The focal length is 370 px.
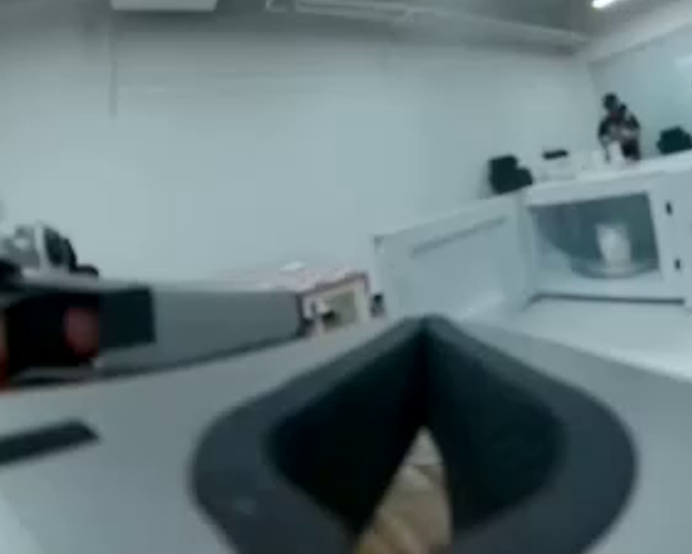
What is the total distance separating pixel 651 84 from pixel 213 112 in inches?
228.77

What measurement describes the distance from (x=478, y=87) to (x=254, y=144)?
279.0 centimetres

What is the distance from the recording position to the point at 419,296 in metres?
0.675

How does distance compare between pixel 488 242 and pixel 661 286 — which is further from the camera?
pixel 488 242

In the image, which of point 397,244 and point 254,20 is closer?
point 397,244

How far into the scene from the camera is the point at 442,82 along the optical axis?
12.093 ft

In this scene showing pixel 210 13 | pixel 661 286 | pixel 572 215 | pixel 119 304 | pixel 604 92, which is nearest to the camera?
pixel 119 304

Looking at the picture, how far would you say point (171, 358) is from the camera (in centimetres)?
15.0

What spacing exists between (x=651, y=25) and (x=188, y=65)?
6.073m

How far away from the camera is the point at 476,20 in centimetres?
318.3

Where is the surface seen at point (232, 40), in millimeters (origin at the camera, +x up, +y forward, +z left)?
(2048, 2908, 1136)

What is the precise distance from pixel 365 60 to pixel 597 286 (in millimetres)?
3520

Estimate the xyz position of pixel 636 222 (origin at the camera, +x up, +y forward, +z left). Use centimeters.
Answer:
(8.4, 72.9, -69.2)

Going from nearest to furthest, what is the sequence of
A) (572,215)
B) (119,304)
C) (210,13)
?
1. (119,304)
2. (572,215)
3. (210,13)

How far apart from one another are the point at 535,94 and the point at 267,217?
3.957 metres

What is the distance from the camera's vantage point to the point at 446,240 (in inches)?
26.96

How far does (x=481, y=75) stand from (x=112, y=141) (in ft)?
13.326

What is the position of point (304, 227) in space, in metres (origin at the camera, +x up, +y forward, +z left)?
(0.424, 3.351, 0.377)

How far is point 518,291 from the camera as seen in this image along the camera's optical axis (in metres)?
0.761

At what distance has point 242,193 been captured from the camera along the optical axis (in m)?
3.132

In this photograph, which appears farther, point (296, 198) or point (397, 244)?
point (296, 198)

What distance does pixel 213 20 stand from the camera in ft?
9.247

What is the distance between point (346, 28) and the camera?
3.253 metres
